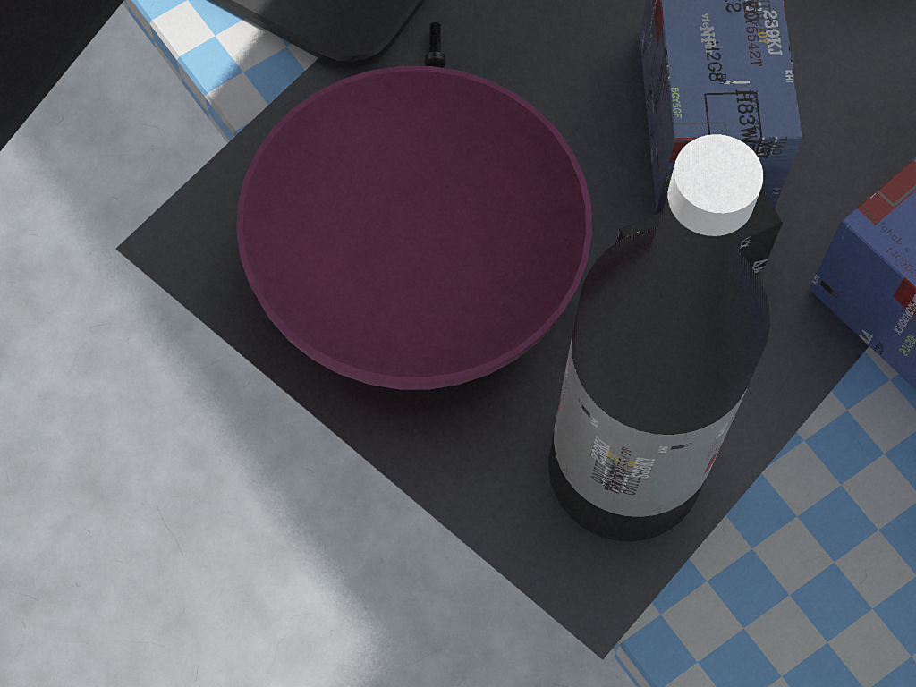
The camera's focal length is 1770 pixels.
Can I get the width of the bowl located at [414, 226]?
around 17.1 cm
